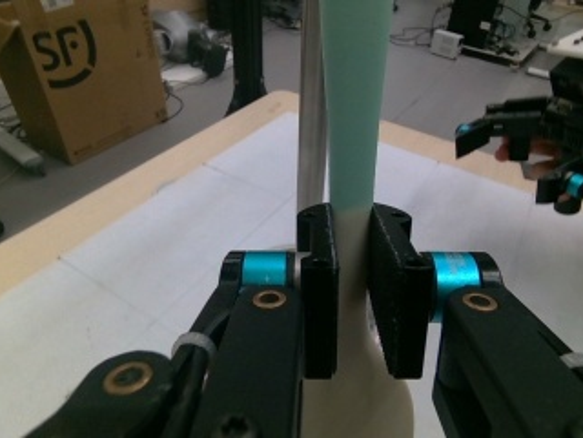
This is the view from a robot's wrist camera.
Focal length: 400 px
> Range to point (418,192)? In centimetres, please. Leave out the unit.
49.2
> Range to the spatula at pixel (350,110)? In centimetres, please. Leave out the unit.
8.2
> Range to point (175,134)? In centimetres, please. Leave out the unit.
184.3
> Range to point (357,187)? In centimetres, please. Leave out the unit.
8.7
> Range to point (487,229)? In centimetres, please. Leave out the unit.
44.2
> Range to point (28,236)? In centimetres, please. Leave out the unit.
41.5
